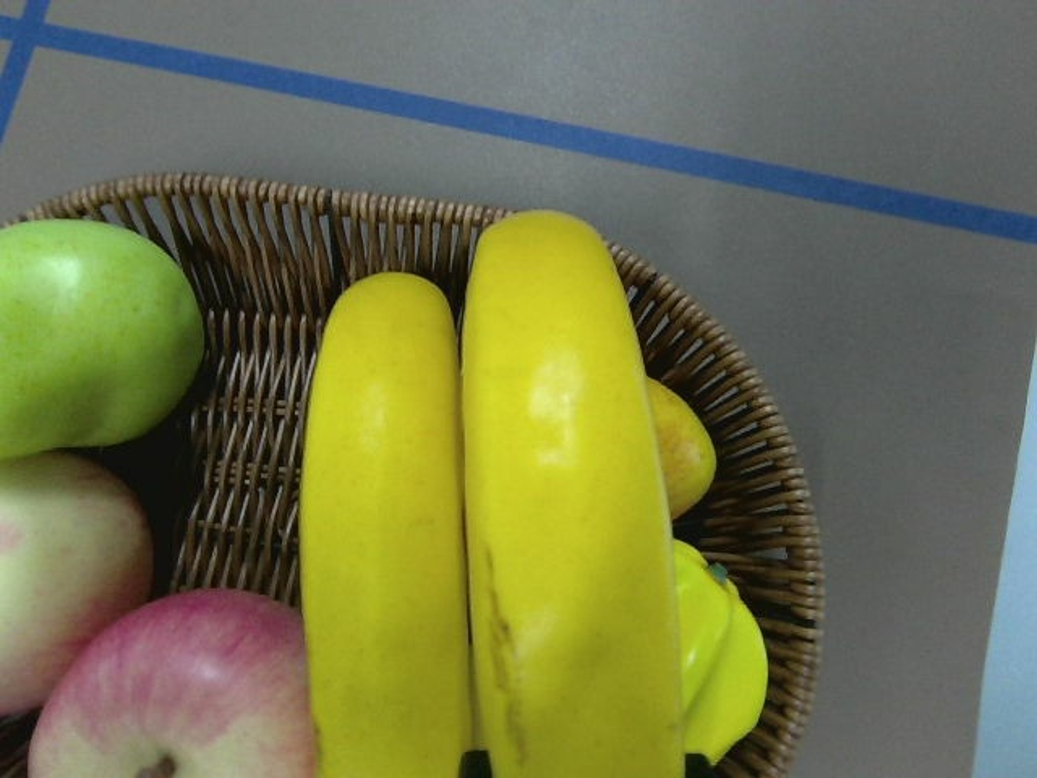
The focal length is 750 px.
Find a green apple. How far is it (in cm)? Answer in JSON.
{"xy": [102, 339], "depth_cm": 20.9}
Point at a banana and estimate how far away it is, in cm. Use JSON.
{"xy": [571, 558], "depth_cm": 14.2}
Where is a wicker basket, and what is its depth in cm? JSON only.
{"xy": [268, 252], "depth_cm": 25.7}
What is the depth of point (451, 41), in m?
0.292
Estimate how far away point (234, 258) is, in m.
0.261
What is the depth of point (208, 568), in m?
0.264
